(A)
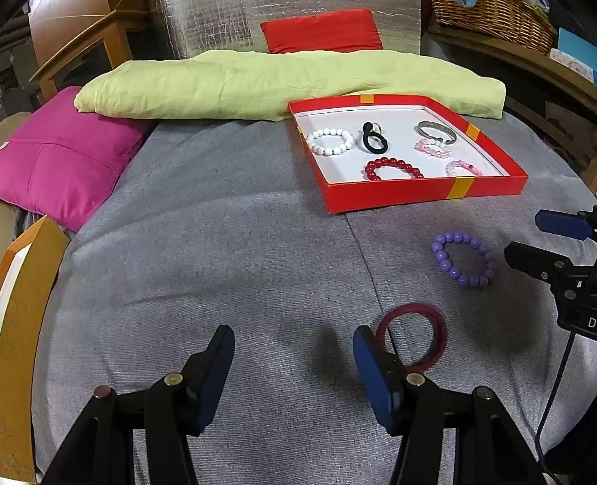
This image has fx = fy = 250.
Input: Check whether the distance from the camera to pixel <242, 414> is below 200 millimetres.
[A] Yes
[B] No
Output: A
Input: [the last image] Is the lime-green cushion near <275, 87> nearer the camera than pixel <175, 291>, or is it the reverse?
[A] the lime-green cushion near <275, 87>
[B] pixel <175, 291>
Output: B
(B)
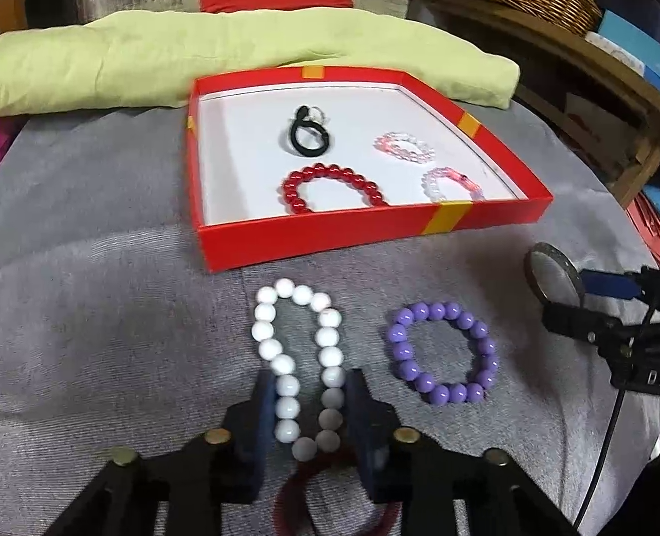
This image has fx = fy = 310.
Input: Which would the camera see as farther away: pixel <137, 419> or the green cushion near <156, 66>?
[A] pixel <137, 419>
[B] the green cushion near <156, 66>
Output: B
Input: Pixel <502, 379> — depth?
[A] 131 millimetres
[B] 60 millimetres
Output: A
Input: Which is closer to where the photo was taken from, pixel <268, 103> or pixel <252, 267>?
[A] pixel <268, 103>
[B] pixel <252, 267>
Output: B
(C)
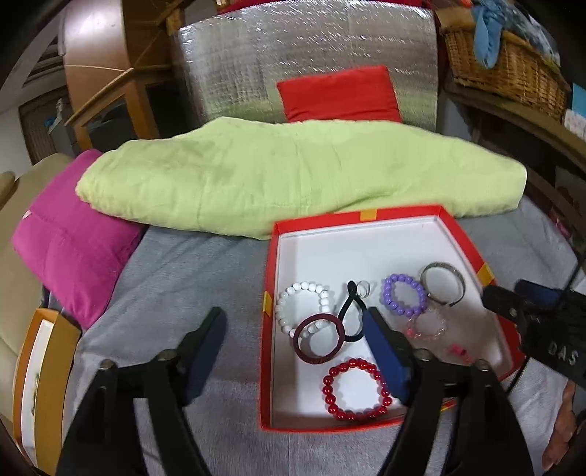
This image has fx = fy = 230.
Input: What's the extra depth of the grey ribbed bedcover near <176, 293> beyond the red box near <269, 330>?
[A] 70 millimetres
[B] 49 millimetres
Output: A
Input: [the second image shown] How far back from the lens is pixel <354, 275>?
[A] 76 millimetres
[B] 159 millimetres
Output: B
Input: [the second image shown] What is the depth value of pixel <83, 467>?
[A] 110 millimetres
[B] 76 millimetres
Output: B
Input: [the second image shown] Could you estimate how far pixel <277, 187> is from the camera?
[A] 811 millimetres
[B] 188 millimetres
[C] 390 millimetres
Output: B
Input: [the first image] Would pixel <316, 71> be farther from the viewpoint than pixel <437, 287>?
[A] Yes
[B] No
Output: A
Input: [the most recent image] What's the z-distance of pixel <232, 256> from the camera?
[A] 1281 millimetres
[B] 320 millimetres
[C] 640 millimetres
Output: B
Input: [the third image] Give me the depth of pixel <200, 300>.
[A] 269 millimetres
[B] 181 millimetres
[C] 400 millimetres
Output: A
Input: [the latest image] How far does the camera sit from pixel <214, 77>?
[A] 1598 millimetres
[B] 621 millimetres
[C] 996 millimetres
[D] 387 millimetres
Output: B
